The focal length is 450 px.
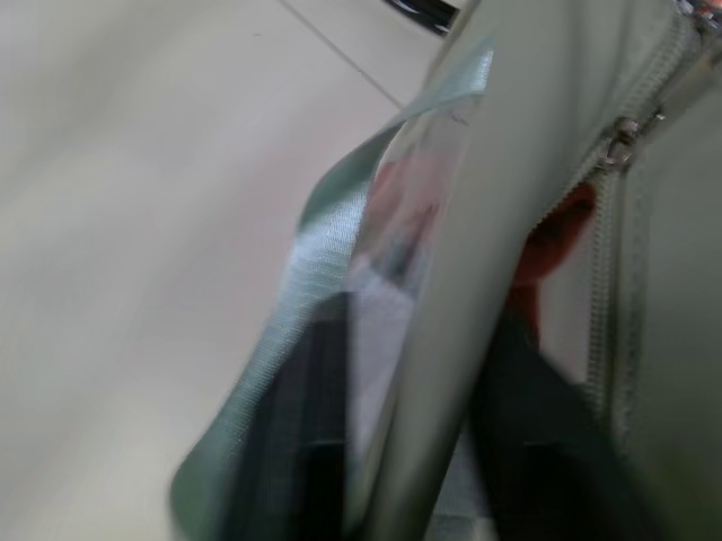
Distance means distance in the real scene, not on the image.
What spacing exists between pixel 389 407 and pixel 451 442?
0.01m

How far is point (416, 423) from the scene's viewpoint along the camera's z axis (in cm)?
6.3

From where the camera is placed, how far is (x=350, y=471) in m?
0.06

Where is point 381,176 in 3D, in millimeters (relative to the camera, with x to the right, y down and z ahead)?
(7, -25, 119)

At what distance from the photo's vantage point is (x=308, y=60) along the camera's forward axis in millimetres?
273

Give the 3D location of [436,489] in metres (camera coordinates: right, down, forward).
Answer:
(0.012, 0.032, 0.065)

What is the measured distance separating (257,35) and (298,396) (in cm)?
27.4

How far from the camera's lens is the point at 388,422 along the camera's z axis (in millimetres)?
65

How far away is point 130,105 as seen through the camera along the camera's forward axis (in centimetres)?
25.0

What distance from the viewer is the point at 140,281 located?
222 millimetres

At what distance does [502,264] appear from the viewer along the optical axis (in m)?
0.07

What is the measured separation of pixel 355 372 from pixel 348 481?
0.02 m

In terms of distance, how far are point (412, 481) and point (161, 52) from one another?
285mm

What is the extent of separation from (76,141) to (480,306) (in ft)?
0.83

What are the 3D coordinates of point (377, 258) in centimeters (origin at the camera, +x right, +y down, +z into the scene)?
(0.4, -0.2, 8.6)

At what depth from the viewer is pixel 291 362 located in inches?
2.64

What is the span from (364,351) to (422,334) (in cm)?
1.0

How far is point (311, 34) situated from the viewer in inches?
10.98
